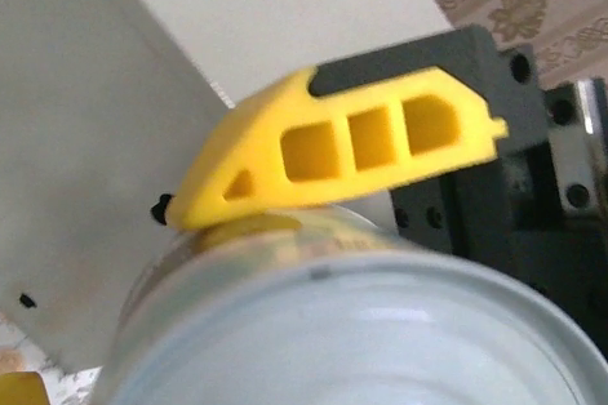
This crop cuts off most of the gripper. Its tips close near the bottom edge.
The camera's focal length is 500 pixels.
Determine, in the wrist camera frame, whether the TCP must shift up or down to point straight at the can. -> The gripper should go up.
What lateral correction lines the TCP up with the can? -> My estimate is 0.2 cm right.
What distance separates the can from the camera? -> It's about 5.7 cm away.
